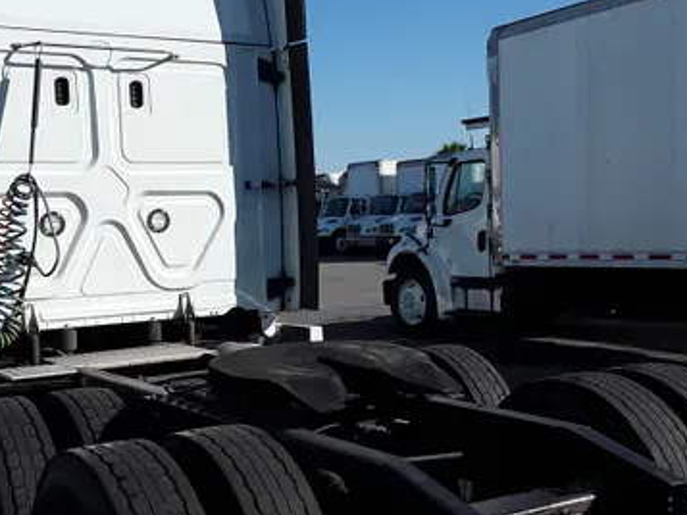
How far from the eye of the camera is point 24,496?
3.92 metres

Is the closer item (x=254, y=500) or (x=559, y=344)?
(x=254, y=500)

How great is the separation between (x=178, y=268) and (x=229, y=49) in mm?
1290

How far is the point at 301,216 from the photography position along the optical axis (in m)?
6.26

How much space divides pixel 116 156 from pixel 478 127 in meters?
8.96

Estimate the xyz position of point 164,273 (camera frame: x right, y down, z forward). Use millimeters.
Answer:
(-1006, 92, 5883)

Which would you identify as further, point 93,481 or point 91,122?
point 91,122

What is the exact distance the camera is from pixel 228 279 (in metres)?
6.11

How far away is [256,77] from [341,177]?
4917 centimetres

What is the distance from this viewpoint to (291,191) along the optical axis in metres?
6.29

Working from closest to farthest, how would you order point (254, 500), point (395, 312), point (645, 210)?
point (254, 500) → point (645, 210) → point (395, 312)

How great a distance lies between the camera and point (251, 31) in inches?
242

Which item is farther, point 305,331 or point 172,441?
point 305,331

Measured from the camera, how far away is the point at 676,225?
1097 centimetres

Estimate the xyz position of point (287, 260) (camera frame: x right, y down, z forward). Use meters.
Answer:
(-0.34, 0.02, 6.35)

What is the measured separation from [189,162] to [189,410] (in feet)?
6.97

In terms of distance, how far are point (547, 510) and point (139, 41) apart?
3.67 m

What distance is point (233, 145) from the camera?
609cm

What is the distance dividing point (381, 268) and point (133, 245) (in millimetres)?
24813

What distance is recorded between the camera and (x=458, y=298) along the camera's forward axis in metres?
14.0

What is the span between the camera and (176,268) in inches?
233

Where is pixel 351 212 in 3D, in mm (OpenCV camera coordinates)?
(272, -1670, 39224)

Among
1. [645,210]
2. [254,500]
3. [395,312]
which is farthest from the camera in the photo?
[395,312]
